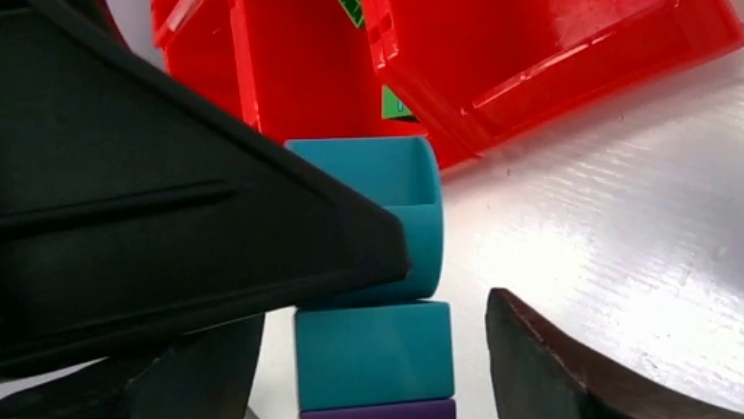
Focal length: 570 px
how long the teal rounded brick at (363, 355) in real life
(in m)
0.030
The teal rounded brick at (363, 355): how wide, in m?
0.019
